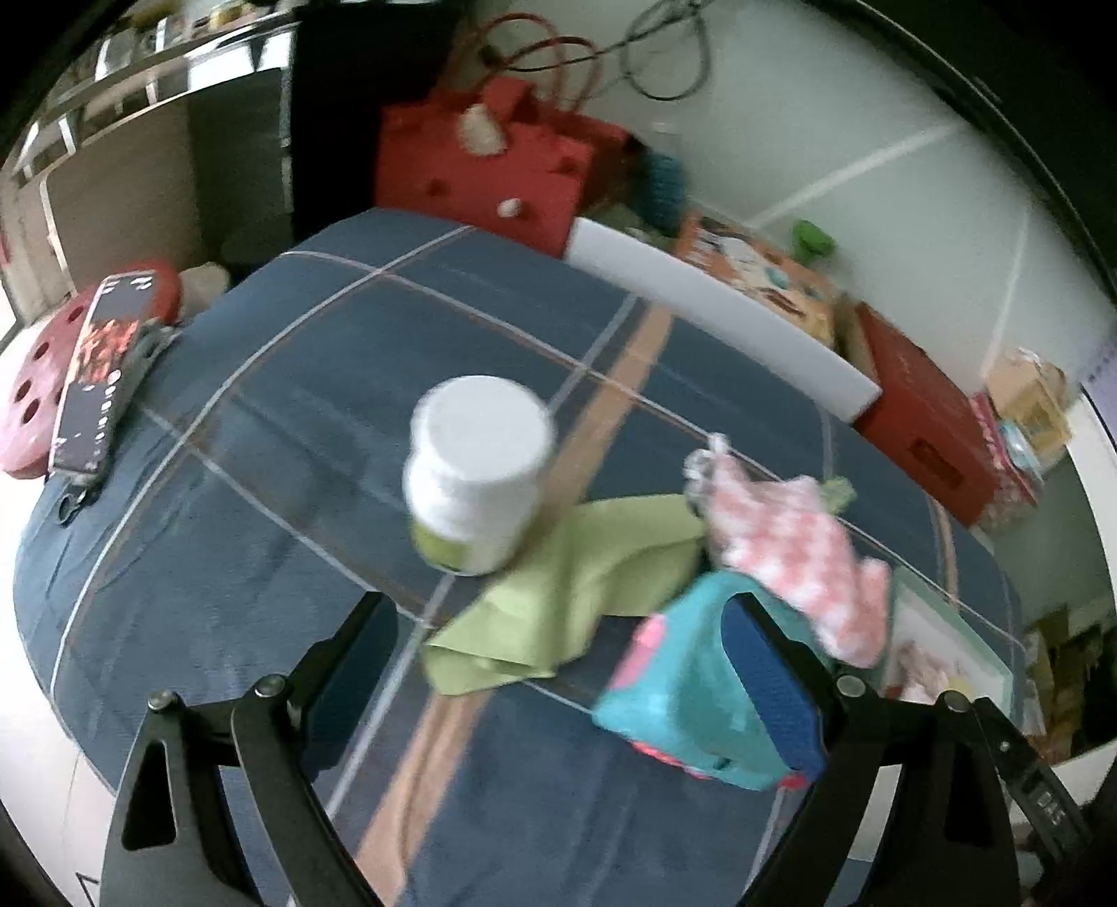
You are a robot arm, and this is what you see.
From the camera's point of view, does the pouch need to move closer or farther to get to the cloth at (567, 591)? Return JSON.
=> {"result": "farther"}
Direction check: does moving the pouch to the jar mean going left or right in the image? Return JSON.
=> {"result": "left"}
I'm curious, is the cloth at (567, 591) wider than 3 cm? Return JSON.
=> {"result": true}
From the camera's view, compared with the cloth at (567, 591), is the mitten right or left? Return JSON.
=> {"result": "right"}
